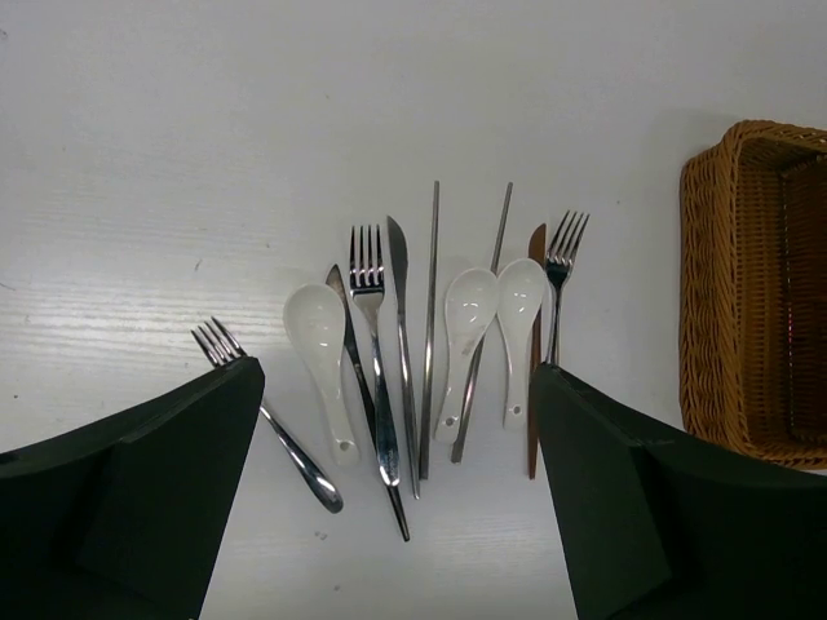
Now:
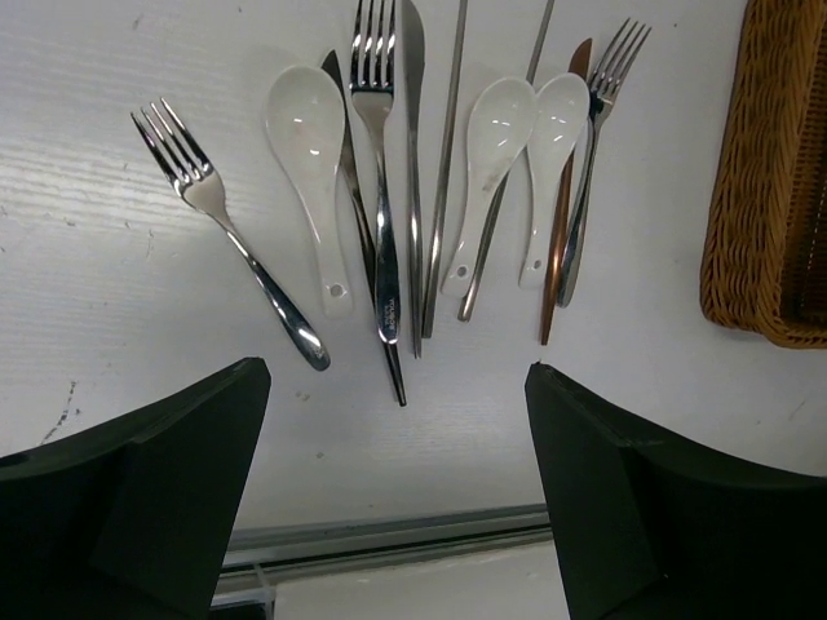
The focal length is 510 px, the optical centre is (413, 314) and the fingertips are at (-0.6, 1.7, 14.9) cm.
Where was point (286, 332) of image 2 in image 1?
[305, 482]
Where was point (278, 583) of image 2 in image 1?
out of view
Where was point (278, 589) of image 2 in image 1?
out of view
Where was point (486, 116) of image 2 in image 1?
[458, 299]
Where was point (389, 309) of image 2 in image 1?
[389, 458]
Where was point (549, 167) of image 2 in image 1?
[518, 332]
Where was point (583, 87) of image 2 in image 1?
[537, 266]
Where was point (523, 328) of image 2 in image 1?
[511, 465]
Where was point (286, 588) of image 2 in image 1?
out of view
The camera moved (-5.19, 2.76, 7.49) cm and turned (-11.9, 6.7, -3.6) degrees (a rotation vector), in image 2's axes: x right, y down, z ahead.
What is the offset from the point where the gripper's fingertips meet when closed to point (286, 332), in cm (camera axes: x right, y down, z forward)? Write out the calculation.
In image 1: (305, 482)
Lens distortion: small
With the camera's turn undone = (305, 482) rotated by (11.9, -6.7, 3.6) degrees = (240, 365)
Parallax in x = 240 - 286 = -46 px
Pixels from centre = 240 - 413 = -173 px
Depth = (focal length × move right - pixels from centre × move ahead) / parallax = (510 × (-5.19) - (-173) × 7.49) / (-46) = (-2646.9 - (-1295.77)) / (-46) = -1351.13 / (-46) = 29.4 cm
Right of the camera = (x - centre x) × depth / focal length = (286 - 413) × 29.4 / 510 = -7.3 cm
Down from the camera = (y - centre y) × depth / focal length = (332 - 314) × 29.4 / 510 = 1.0 cm
Offset = (right, down, depth) - fingertips = (-7.3, 1.0, 29.4) - (-0.6, 1.7, 14.9) = (-6.7, -0.7, 14.5) cm
Between the fingers? no
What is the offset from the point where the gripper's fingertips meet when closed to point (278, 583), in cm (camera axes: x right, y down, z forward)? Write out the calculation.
In image 1: out of view, so can't triangulate
Depth by eye ≈ 29.7 cm
Right of the camera ≈ -8.0 cm
Down from the camera ≈ 15.8 cm
Offset = (right, down, depth) - fingertips = (-8.0, 15.8, 29.7) - (-0.6, 1.7, 14.9) = (-7.4, 14.1, 14.8) cm
Between the fingers? no
